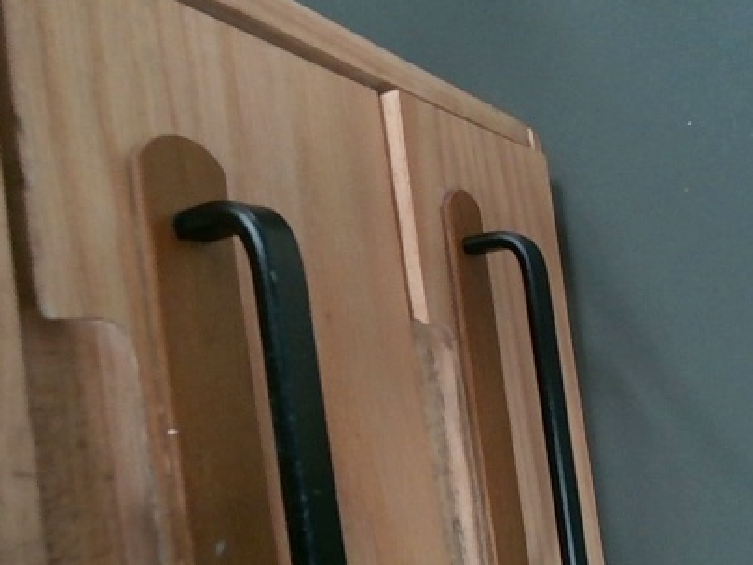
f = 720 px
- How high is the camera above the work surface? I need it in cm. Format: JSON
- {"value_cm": 40.2}
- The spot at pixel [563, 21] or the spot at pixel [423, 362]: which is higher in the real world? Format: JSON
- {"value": "spot at pixel [423, 362]"}
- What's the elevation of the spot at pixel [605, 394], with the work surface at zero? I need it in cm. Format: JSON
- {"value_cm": 0.0}
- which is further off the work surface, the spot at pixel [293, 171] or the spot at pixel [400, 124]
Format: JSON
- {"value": "spot at pixel [293, 171]"}
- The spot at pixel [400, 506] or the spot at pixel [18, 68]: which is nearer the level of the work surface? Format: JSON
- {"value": "spot at pixel [400, 506]"}
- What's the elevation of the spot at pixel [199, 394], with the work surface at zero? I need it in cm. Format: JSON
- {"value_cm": 27.8}
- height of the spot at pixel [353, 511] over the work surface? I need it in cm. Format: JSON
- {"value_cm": 21.9}
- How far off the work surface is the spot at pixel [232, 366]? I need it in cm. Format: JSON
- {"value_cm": 26.6}
